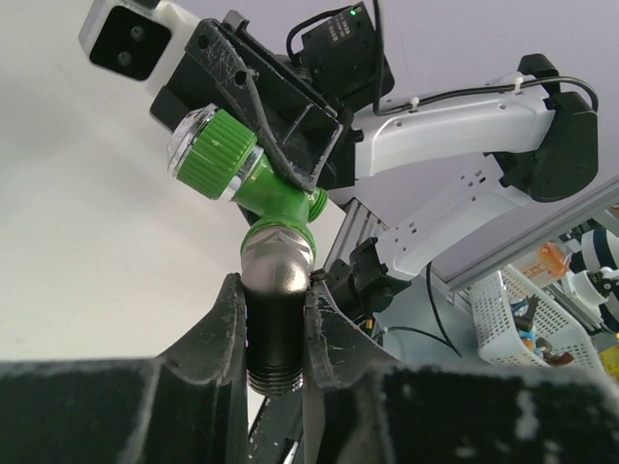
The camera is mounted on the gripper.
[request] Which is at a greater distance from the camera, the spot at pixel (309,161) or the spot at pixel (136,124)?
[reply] The spot at pixel (136,124)
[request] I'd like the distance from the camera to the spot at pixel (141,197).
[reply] 57.4 cm
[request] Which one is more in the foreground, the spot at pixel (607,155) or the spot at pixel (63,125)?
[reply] The spot at pixel (63,125)
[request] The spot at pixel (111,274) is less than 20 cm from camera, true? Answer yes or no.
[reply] No
